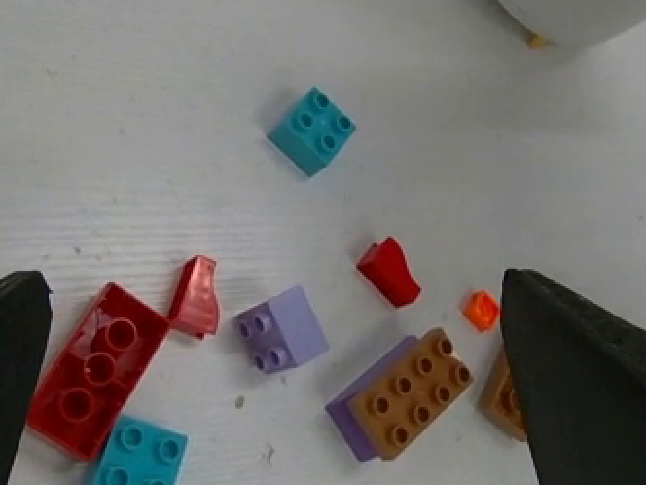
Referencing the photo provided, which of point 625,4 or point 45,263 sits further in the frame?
point 625,4

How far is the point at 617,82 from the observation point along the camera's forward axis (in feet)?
1.84

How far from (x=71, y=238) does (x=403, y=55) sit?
234mm

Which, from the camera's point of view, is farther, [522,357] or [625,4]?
[625,4]

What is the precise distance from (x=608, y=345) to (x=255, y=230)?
282mm

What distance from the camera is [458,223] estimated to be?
44.4cm

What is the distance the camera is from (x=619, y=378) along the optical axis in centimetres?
9.8

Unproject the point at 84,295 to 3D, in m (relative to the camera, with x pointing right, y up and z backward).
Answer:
(-0.102, -0.022, -0.325)

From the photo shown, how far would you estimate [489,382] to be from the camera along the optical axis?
0.42 m

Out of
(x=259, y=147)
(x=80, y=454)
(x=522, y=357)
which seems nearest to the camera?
(x=522, y=357)

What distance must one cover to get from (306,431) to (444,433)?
0.265 ft

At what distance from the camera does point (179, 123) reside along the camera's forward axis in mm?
370

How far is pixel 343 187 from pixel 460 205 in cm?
7.9

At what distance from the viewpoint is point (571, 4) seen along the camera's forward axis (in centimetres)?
46.8

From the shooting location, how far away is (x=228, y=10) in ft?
1.32

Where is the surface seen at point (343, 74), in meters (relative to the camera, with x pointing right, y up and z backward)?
(0.012, 0.095, -0.431)

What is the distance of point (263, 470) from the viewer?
1.132ft

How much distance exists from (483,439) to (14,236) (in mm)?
257

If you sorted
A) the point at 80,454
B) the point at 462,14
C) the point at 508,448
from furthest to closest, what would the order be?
the point at 462,14, the point at 508,448, the point at 80,454

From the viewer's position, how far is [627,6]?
0.46 m

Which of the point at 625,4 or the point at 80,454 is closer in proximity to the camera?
the point at 80,454

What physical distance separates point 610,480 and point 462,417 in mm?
313

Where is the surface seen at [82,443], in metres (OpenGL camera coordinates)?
(-0.092, -0.077, -0.292)
